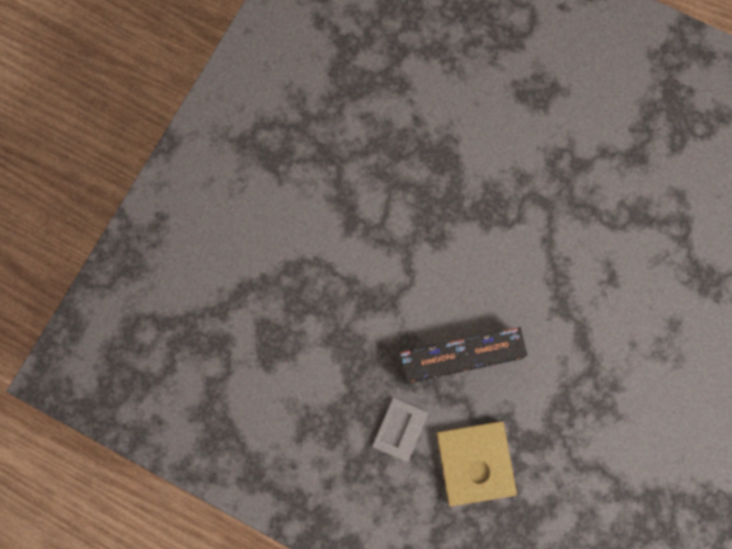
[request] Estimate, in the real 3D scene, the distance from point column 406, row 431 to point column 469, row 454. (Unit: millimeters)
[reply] 88
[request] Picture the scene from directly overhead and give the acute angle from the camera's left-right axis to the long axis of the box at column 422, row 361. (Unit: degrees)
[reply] 12
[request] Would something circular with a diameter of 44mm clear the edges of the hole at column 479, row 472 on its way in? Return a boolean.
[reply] False
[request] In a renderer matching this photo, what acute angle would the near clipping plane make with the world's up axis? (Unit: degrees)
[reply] 78
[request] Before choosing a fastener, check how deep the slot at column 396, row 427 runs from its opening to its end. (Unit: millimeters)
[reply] 8
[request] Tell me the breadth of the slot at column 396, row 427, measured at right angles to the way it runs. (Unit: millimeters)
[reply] 25
